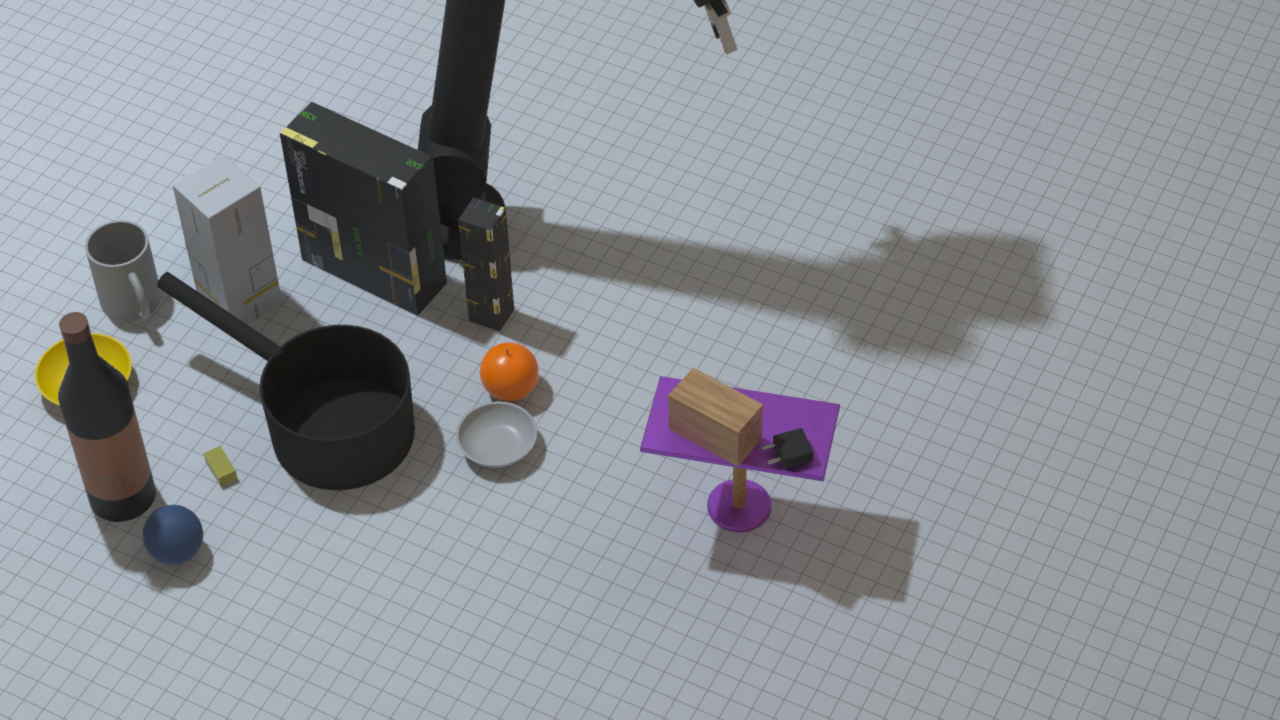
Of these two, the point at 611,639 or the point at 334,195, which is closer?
the point at 611,639

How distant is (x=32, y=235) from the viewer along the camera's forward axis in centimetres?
324.2

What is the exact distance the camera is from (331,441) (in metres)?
2.91

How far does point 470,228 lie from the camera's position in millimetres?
3002

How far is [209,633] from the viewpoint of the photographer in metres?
2.86

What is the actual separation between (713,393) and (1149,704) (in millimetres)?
567

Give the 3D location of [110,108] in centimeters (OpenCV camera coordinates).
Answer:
(-68.3, -32.5, 338.2)

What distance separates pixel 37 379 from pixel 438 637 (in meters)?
0.60

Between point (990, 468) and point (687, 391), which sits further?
point (990, 468)

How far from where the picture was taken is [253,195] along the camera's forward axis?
3007 millimetres

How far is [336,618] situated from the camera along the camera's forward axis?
286.7cm

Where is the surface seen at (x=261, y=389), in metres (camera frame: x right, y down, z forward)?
(-0.427, 0.033, 2.953)

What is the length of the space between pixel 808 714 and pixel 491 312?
0.65 metres

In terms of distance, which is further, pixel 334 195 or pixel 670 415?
pixel 334 195

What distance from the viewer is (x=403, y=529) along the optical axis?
2.94 metres

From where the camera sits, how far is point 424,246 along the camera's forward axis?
10.116ft
